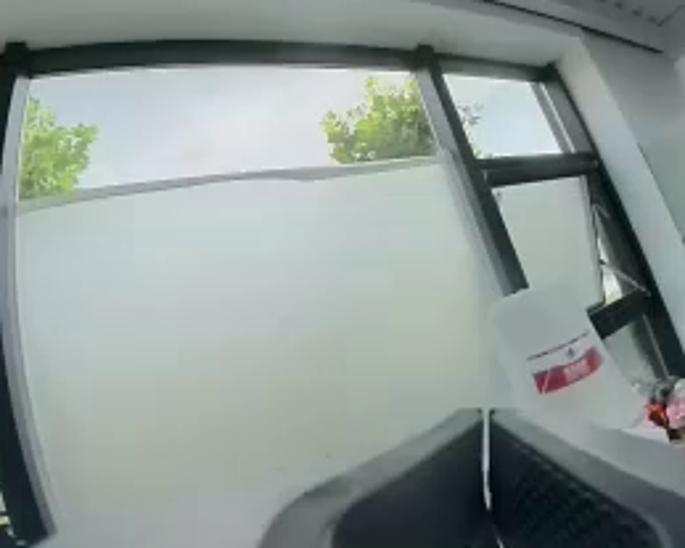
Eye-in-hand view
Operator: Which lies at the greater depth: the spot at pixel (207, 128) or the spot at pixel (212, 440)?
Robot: the spot at pixel (207, 128)
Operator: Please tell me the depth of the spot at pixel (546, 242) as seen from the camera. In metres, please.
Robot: ~1.75 meters
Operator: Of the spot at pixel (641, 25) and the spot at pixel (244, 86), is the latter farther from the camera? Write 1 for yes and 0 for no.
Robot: 0
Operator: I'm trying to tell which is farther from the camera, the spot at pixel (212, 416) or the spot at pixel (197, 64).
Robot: the spot at pixel (197, 64)
